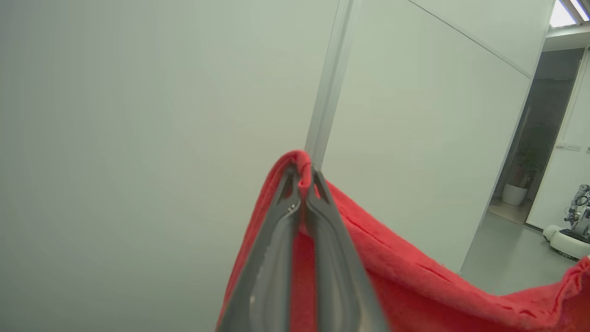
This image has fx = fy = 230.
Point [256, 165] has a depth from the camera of 48.7 centimetres.
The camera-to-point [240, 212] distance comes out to 49.9 centimetres.
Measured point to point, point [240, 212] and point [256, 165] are 11.3 centimetres apart.
